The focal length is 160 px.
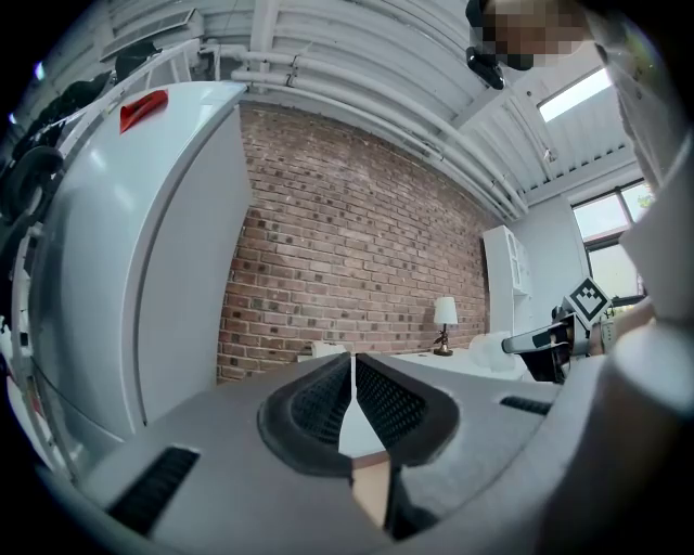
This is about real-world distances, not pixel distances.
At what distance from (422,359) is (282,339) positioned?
765 mm

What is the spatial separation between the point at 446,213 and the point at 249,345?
5.855ft

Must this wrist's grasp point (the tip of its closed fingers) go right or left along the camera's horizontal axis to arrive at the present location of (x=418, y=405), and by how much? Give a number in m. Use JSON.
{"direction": "right", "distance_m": 0.018}

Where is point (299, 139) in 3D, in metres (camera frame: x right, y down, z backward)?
(-0.345, -0.956, -0.929)

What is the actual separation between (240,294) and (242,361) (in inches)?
12.61

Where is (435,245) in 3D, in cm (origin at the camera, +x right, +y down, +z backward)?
(68.6, -23.7, -120.4)

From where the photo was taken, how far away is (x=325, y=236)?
88.7 cm

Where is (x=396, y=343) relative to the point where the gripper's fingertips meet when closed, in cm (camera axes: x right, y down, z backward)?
(28.1, 36.4, -83.1)

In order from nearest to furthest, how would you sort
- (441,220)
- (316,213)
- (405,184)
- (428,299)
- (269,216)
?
1. (269,216)
2. (316,213)
3. (428,299)
4. (405,184)
5. (441,220)

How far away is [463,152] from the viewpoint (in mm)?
1193

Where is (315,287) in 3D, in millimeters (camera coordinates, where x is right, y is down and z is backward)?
(-174, 64, -823)

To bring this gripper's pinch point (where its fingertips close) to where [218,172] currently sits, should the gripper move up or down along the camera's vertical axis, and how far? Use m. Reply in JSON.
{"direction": "up", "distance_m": 0.338}

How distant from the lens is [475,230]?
1.523 metres

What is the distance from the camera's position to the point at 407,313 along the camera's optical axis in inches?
39.45

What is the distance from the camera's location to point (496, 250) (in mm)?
1310

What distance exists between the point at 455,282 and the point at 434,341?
0.566 m

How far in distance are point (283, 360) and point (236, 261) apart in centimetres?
52.9

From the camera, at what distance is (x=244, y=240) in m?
0.729

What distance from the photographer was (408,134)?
110.9 cm

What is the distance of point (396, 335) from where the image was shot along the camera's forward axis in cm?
94.9

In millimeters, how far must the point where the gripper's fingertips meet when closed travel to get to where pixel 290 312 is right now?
725

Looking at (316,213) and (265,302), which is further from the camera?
(316,213)

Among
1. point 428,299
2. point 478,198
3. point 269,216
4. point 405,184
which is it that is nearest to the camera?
point 269,216

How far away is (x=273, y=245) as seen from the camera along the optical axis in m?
0.780

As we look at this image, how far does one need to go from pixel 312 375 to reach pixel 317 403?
0.52 inches

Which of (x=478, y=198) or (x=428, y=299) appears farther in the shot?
(x=478, y=198)
